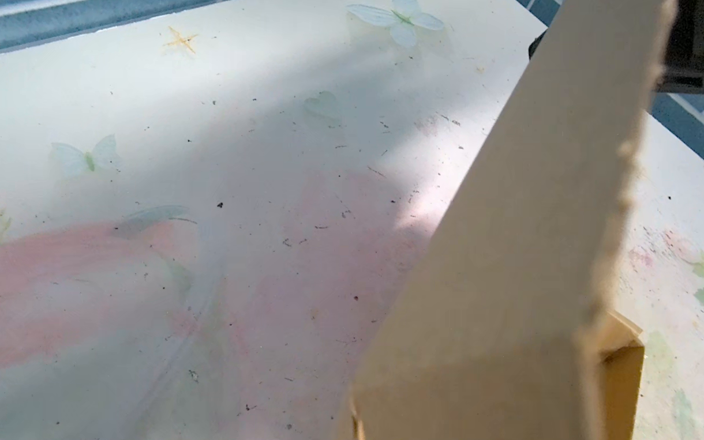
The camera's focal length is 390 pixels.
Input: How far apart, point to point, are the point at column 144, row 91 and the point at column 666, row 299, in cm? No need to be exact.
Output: They're about 49 centimetres apart.
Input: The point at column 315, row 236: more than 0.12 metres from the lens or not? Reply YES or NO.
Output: YES
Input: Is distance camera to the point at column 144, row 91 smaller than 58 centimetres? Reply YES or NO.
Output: YES
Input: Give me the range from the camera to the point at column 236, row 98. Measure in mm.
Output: 361 millimetres.
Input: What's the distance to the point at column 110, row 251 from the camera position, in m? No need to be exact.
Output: Looks like 0.25 metres.
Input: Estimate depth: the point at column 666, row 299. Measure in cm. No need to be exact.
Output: Depth: 36 centimetres.
